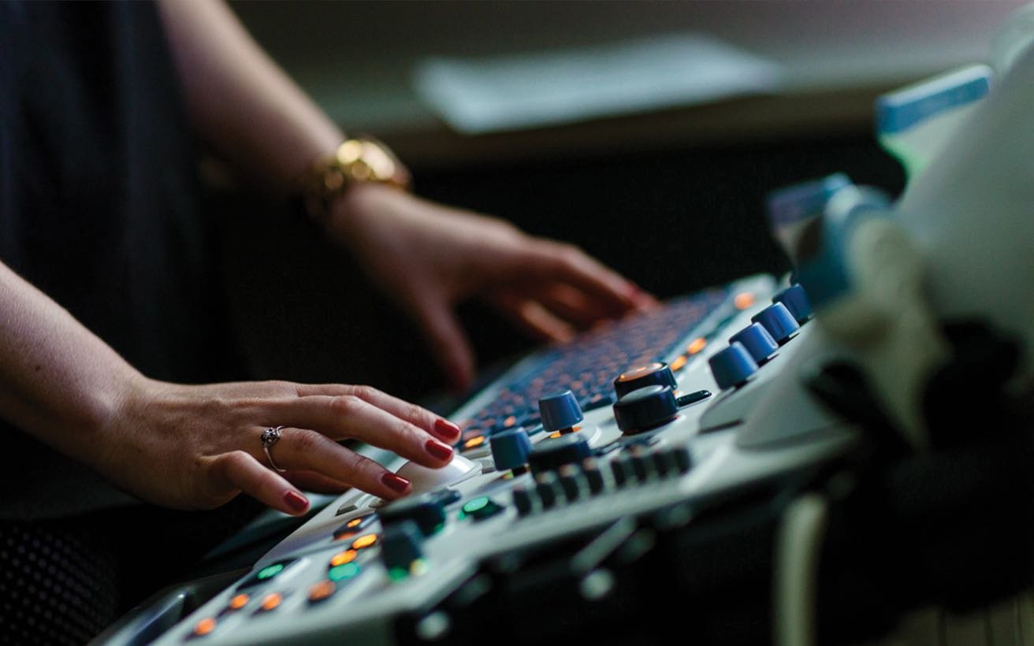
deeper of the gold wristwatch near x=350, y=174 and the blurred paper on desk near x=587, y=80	blurred paper on desk
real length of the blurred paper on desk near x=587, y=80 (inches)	10.4
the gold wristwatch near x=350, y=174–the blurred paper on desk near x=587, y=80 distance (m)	0.266
